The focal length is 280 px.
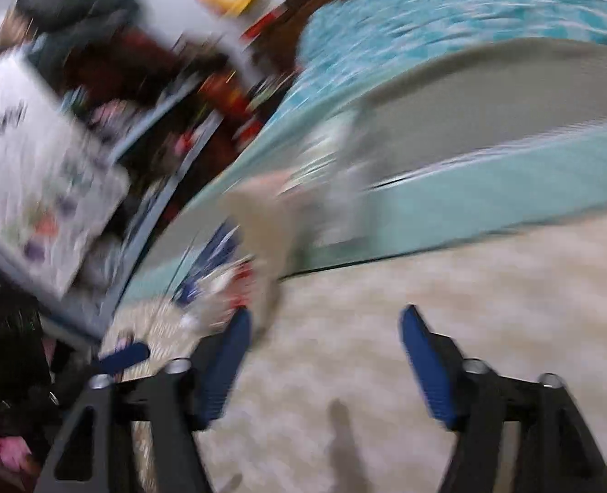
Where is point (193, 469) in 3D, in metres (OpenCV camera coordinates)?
(-0.024, 0.046, 0.041)

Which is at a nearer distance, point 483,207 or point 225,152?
point 483,207

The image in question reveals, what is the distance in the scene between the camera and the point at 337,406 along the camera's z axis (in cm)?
14.0

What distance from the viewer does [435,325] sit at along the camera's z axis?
0.13 metres

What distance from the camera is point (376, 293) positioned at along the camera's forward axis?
173 mm

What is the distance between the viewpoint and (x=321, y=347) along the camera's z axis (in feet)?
0.57

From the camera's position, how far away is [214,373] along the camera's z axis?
0.08 metres

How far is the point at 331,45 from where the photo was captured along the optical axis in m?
1.20

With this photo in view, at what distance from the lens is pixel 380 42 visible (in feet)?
2.38

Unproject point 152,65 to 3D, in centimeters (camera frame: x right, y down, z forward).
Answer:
(-99.6, -114.3, 133.1)

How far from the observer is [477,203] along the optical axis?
161mm

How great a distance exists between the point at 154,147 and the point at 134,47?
0.79m

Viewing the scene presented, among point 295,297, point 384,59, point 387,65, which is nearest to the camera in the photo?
point 295,297

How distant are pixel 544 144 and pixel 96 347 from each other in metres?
1.20

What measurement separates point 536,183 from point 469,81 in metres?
0.20

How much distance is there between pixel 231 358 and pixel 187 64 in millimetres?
2150

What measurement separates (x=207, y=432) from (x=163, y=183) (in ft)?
4.60

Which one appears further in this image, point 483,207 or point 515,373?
point 483,207

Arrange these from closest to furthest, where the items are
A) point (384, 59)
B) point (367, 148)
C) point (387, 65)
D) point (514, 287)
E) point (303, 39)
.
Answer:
point (514, 287) → point (367, 148) → point (387, 65) → point (384, 59) → point (303, 39)

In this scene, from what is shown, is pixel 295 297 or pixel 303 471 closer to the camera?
pixel 303 471

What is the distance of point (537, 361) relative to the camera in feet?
0.28

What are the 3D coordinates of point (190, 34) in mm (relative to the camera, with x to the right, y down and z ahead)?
(-959, -1707, 1675)

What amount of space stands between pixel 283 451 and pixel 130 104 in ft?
6.00
